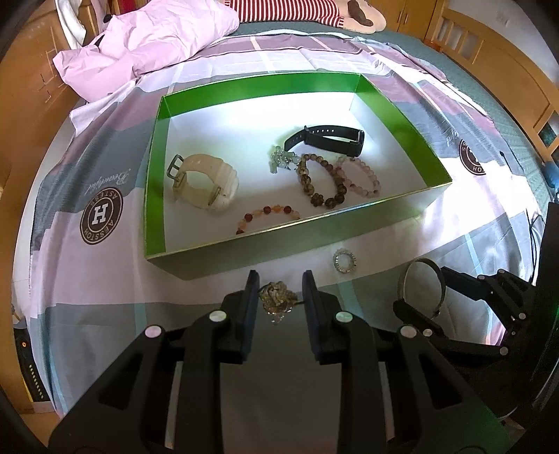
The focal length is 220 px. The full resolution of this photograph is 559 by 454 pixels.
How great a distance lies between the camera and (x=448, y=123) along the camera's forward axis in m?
0.289

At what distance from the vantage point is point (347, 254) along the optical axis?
204 mm

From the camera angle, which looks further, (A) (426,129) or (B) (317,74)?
(A) (426,129)

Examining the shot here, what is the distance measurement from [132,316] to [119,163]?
216 mm

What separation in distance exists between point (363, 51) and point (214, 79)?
0.450m

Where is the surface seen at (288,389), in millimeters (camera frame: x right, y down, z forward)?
(8, 145, 146)

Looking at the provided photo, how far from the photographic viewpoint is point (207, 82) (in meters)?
0.339

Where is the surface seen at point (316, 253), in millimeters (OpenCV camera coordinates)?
(36, 30, 203)

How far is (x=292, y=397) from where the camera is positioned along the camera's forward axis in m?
0.142

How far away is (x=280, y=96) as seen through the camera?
25.5 cm

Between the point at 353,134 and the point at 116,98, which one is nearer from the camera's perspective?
the point at 353,134

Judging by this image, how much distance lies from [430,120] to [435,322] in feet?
1.242

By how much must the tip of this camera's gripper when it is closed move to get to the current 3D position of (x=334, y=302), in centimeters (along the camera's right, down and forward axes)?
(2.4, 0.1, -4.3)

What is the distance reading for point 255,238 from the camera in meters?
0.137

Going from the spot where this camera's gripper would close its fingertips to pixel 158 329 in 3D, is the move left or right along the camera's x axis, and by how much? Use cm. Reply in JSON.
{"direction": "left", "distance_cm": 4.5}

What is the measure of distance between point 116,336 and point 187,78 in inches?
18.55

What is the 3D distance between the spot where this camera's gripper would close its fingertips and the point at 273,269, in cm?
6.5

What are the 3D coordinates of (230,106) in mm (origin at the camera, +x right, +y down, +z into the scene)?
(-63, -152, 248)

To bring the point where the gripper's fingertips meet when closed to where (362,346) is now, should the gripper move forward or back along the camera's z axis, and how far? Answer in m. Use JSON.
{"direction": "back", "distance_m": 0.072}

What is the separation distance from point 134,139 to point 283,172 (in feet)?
0.812

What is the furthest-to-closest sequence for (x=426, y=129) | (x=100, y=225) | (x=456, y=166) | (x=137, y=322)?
(x=426, y=129) → (x=456, y=166) → (x=100, y=225) → (x=137, y=322)

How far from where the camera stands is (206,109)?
0.241 metres

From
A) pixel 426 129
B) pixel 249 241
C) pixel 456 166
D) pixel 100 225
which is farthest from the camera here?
pixel 426 129

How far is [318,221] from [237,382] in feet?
0.504

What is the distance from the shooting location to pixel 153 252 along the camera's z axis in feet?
0.434

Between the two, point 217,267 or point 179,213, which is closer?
point 217,267

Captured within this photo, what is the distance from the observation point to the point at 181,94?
0.208 meters
